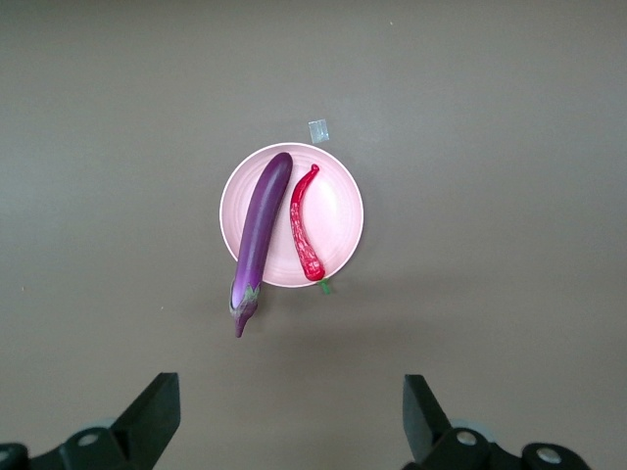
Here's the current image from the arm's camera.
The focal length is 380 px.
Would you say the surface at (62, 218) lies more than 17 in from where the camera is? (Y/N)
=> Y.
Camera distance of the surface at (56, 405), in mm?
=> 597 mm.
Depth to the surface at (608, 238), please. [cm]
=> 51.1 cm.
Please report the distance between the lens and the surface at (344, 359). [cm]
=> 55.4 cm.
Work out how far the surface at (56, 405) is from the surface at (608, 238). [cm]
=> 85.6 cm.
